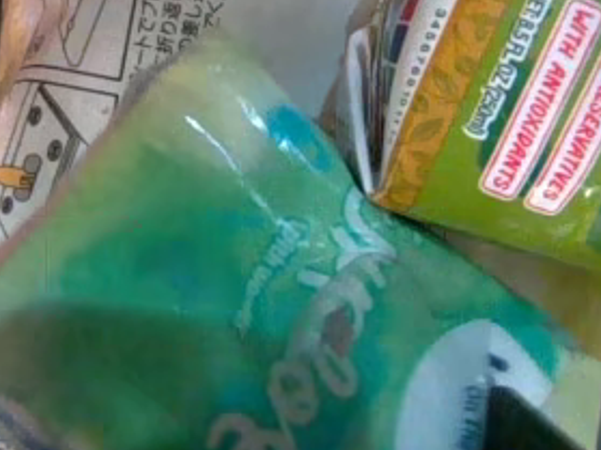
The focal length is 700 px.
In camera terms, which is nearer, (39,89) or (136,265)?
(136,265)

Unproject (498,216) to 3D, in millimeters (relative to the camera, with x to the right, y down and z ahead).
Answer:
(24, -1, 84)

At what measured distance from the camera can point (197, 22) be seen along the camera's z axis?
11.0 centimetres

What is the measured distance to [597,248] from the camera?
85mm

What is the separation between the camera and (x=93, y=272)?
2.54 inches

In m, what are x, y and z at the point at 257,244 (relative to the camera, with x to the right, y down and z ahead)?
(-0.004, 0.002, 0.072)

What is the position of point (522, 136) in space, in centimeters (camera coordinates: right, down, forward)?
(2.5, -1.0, 7.8)

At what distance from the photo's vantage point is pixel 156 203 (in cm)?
6.8

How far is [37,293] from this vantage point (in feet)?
0.206

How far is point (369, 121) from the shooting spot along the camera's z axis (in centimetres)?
8.5

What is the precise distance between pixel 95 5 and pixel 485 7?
0.207 feet

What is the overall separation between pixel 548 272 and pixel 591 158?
42 mm

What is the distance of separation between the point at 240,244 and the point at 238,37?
0.165 ft

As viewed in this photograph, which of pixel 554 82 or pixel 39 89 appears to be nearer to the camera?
pixel 554 82

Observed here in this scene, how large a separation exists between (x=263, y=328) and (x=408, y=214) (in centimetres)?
2.5

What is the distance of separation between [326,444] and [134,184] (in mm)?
32

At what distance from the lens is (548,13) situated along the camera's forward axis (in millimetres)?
75

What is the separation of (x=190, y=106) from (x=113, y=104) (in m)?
0.041

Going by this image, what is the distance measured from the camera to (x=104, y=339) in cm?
6.4

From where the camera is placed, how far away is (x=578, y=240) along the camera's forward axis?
8.5cm

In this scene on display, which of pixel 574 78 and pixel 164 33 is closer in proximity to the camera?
pixel 574 78
